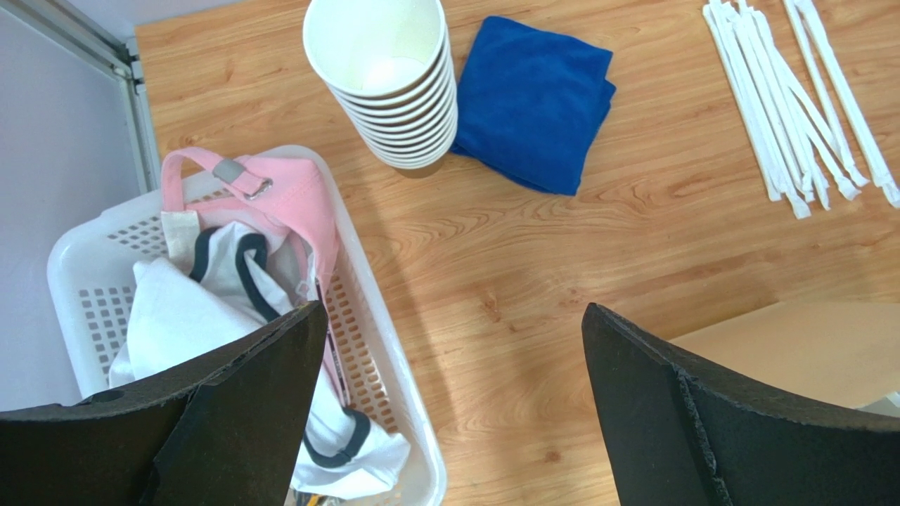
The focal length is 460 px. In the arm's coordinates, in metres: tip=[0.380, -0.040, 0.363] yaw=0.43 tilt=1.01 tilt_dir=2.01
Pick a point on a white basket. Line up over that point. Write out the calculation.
White basket: at (98, 250)
Going straight down, the gripper lands at: (460, 317)
Gap right in the image ≈ -0.336 m
Gap up in the image ≈ 0.057 m
Image right, in the arm's axes = (cos(yaw), sin(yaw)) = (cos(0.43), sin(0.43)) = (0.909, 0.417)
Image up, in the arm's axes = (-sin(yaw), cos(yaw)) = (-0.417, 0.909)
Move = gap right × image right + gap up × image up = -0.336 × (0.909, 0.417) + 0.057 × (-0.417, 0.909) = (-0.329, -0.088) m
Goal = tip + move = (0.380, -0.040) + (-0.329, -0.088) = (0.051, -0.128) m
Length of the move = √((-0.329)² + (-0.088)²) = 0.341 m
Lined up to begin with (within 0.02 m)? 0.341 ≥ 0.02, so no
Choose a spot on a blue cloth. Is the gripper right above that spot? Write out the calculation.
Blue cloth: at (536, 90)
Going straight down, the gripper lands at: (460, 317)
Gap right in the image ≈ 0.080 m
Gap up in the image ≈ 0.243 m
Image right, in the arm's axes = (cos(yaw), sin(yaw)) = (cos(0.43), sin(0.43)) = (0.909, 0.417)
Image up, in the arm's axes = (-sin(yaw), cos(yaw)) = (-0.417, 0.909)
Move = gap right × image right + gap up × image up = 0.080 × (0.909, 0.417) + 0.243 × (-0.417, 0.909) = (-0.029, 0.254) m
Goal = tip + move = (0.380, -0.040) + (-0.029, 0.254) = (0.351, 0.214) m
Length of the move = √((-0.029)² + 0.254²) = 0.256 m
Lined up (within 0.02 m)? 0.256 ≥ 0.02, so no
